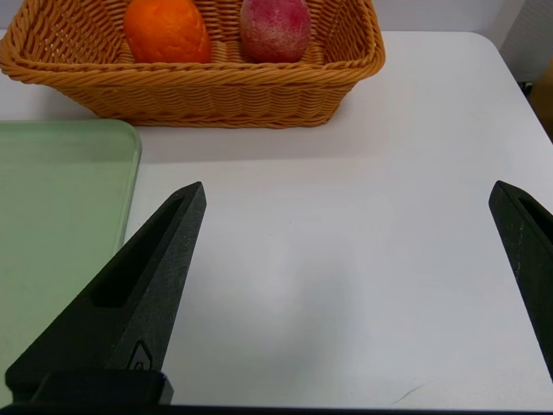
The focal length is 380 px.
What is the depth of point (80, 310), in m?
0.07
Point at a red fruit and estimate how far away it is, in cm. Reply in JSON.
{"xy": [273, 19], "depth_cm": 35.0}
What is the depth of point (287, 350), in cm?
25.3
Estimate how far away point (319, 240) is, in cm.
30.4
